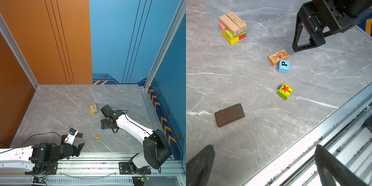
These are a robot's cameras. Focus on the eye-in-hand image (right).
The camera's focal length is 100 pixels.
Q1. How far are you from the dark brown block located at (229, 115)? Measure from the fingertips. Use millimeters.
A1. Around 159 millimetres

Q2. Give the horizontal offset in the image from the fingertips to the green cube located at (285, 91). Use millimeters.
A2. 56 millimetres right

Q3. Does the TCP fall short of the green cube located at (285, 91) after 290 millimetres along its heading? Yes or no?
A3. No

